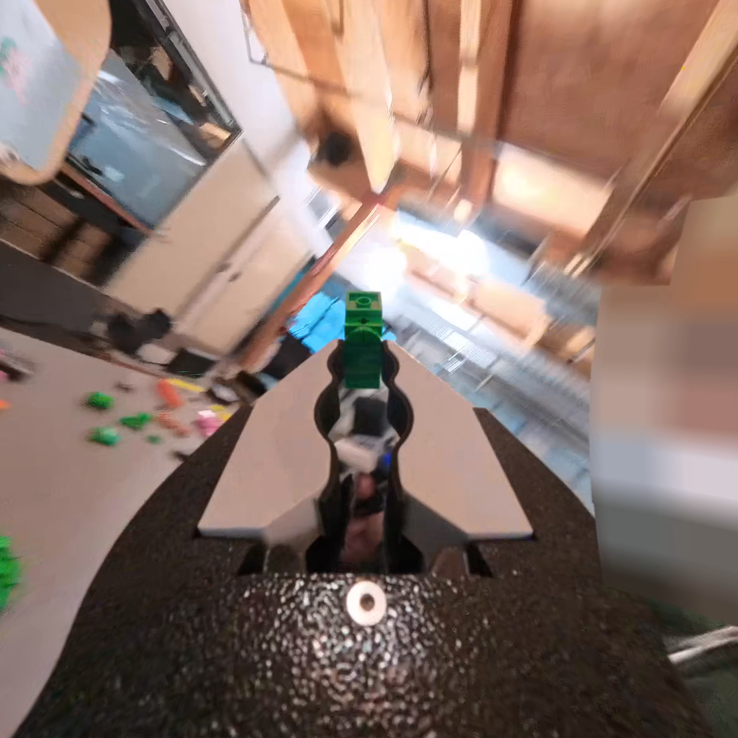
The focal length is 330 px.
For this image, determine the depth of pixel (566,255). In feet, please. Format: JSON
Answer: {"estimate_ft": 11.6}
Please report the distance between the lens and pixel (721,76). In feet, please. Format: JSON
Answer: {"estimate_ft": 6.0}
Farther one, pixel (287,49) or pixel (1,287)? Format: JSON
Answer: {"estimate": "pixel (287,49)"}
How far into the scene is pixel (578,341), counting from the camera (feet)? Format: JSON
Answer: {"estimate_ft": 15.4}
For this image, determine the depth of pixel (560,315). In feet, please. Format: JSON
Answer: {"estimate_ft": 9.9}
